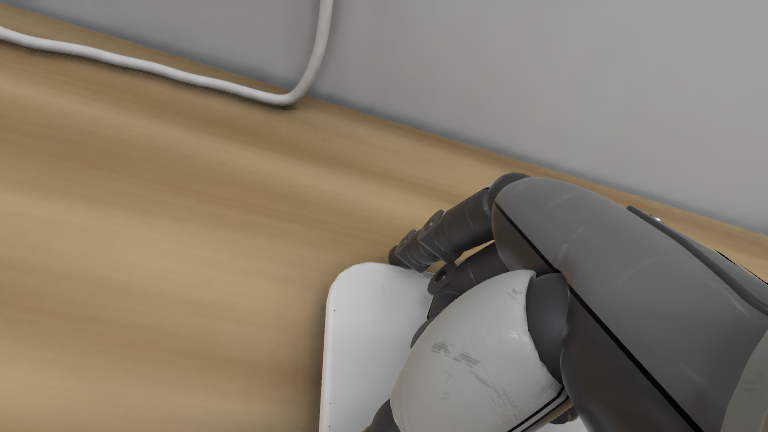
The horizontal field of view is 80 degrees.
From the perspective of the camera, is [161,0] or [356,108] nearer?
[161,0]

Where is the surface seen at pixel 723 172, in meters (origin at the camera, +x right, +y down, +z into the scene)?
(0.242, -0.031, 0.328)

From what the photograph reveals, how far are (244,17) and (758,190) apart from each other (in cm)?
37.5

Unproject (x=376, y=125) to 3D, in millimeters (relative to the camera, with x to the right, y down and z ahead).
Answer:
(-4, -54, 273)

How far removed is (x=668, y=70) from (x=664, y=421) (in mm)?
282

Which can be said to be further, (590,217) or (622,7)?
(622,7)

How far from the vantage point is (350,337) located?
0.491 ft

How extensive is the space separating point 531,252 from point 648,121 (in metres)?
0.27

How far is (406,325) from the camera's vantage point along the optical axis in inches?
6.31

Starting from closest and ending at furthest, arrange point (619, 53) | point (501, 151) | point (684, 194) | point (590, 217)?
1. point (590, 217)
2. point (619, 53)
3. point (501, 151)
4. point (684, 194)

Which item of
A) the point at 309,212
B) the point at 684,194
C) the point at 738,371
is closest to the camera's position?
the point at 738,371

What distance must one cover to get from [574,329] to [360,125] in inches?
8.51

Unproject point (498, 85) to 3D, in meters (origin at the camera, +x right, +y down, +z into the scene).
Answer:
(0.069, -0.079, 0.279)

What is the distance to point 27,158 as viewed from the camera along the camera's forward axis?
0.17m

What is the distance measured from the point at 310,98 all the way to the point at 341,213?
9.0 cm

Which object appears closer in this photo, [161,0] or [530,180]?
[530,180]

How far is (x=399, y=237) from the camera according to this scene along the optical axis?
0.21 meters

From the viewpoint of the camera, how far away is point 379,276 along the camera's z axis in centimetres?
17.1

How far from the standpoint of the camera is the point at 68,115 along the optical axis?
196 mm

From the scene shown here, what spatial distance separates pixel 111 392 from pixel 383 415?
0.09 m

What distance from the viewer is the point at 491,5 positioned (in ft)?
0.81

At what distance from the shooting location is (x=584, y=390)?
6.2 cm

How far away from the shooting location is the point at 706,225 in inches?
13.13
